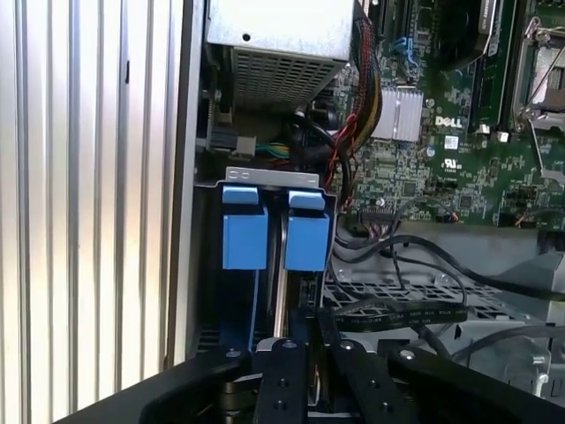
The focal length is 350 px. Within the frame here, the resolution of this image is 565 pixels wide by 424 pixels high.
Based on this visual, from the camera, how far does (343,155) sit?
236mm

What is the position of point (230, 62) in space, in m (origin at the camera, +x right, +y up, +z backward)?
(-0.024, 0.074, -0.166)

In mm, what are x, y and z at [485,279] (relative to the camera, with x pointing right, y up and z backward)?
(182, -56, -309)

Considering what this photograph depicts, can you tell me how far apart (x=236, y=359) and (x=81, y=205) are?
0.860ft

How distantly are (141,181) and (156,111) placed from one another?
0.06 meters

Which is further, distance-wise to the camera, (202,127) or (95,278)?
(95,278)

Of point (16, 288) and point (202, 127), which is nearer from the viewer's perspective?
point (202, 127)

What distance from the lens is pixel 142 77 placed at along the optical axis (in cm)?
29.9

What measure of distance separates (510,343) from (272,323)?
15.4 cm

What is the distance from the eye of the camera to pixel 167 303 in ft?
1.05

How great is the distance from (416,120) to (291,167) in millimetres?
134

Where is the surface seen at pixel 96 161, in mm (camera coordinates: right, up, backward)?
(-160, 48, -300)

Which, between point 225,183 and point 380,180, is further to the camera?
point 380,180

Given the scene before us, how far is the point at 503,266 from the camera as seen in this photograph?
35.3 cm

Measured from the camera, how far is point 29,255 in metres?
0.30

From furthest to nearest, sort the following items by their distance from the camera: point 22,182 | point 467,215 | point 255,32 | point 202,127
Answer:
1. point 467,215
2. point 22,182
3. point 202,127
4. point 255,32

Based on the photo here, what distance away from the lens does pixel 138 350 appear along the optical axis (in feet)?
1.05

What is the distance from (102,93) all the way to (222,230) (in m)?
0.21

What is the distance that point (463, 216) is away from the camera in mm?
330

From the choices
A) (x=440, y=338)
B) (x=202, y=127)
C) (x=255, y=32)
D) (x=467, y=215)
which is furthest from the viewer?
(x=467, y=215)

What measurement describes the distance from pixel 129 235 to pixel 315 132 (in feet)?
0.63

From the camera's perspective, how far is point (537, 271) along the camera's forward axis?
0.27 metres

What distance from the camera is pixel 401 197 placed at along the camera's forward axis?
31.7 cm
